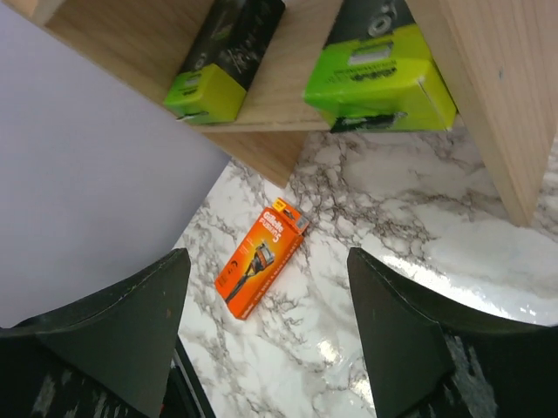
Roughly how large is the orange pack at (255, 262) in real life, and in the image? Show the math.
True span ≈ 20.3 cm
Opposite edges: (226, 304), (295, 208)
Apparent span = √((295 − 226)² + (304 − 208)²) = 118 px
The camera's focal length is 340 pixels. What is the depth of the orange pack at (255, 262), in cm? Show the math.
Depth = focal length × true span ÷ apparent span = 340 × 20.3 ÷ 118 = 58.5 cm
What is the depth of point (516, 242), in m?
0.37
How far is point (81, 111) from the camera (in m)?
0.63
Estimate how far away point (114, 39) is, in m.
0.41
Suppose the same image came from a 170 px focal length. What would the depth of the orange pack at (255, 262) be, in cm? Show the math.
Depth = focal length × true span ÷ apparent span = 170 × 20.3 ÷ 118 = 29.2 cm
